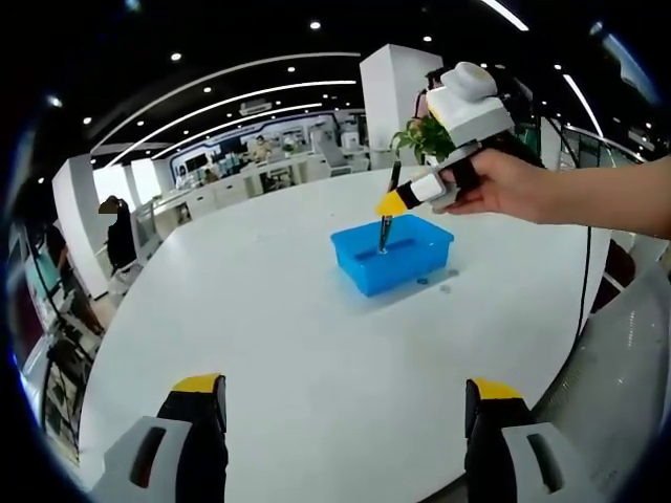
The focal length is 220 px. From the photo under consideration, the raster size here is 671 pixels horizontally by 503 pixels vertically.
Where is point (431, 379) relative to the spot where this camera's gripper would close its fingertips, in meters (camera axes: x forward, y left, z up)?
(0.074, -0.082, -0.051)

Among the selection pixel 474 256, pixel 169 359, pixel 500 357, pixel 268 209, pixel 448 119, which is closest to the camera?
pixel 448 119

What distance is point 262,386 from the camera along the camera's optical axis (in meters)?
0.205

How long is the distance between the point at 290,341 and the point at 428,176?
0.237 meters

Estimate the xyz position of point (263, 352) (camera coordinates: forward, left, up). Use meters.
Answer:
(0.244, 0.100, -0.101)

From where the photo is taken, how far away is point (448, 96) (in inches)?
5.28

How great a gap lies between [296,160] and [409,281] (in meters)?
2.673

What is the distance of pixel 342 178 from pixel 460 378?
1.002 meters

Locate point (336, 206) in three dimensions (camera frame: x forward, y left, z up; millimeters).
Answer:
(644, 30, 191)

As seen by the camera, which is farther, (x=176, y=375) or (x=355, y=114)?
(x=355, y=114)

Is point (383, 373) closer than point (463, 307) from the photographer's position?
Yes

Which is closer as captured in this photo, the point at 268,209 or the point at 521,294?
the point at 521,294

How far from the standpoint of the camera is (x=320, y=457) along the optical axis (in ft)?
0.454

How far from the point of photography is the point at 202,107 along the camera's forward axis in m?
2.662

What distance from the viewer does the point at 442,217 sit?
500 millimetres

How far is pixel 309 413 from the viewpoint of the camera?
0.579 ft

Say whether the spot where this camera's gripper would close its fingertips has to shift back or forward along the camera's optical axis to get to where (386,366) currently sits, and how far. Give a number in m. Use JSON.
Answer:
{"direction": "forward", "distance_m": 0.097}

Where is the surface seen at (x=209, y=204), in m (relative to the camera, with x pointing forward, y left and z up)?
(2.096, 1.565, 0.752)

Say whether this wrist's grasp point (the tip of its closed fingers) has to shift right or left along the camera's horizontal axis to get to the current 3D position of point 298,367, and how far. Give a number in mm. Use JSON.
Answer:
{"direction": "left", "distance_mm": 56}

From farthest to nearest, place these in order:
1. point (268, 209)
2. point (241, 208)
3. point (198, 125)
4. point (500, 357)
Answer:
point (198, 125), point (241, 208), point (268, 209), point (500, 357)

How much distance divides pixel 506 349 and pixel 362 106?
5.959 meters

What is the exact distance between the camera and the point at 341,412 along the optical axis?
0.175m

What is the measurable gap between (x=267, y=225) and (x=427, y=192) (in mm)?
511

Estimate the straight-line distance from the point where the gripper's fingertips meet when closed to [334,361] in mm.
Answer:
118

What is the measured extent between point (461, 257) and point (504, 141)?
243mm

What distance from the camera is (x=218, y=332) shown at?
0.276 metres

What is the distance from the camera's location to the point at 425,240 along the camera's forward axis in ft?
1.264
